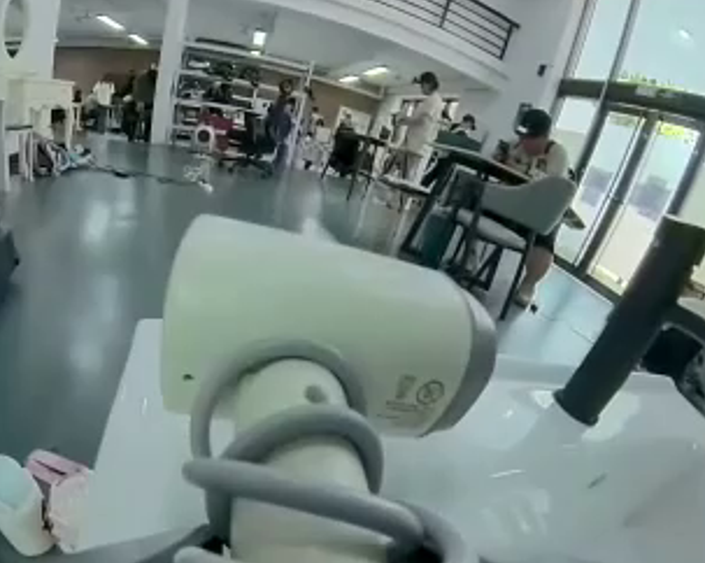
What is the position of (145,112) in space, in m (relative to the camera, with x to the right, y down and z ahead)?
(-3.291, -2.943, 5.146)

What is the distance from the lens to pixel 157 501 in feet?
0.369

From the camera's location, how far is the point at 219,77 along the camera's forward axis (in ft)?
16.745

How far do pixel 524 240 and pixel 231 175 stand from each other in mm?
2928

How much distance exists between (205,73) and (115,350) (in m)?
5.735

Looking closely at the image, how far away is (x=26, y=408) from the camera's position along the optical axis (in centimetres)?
52.1

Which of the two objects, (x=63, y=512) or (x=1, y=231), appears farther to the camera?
(x=1, y=231)

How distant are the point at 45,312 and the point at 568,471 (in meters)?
1.227

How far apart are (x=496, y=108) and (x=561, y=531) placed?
7.442 m

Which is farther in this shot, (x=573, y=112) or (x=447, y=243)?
(x=573, y=112)

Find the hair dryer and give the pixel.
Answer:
[319,336]

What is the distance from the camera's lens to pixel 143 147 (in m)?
4.299

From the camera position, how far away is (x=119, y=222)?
64.44 inches

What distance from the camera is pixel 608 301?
4038mm

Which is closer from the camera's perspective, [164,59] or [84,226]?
[84,226]

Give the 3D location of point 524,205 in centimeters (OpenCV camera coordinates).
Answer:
(78.6, -36.4, 158.2)

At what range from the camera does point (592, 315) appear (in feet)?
9.999

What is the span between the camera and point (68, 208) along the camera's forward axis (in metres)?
1.642
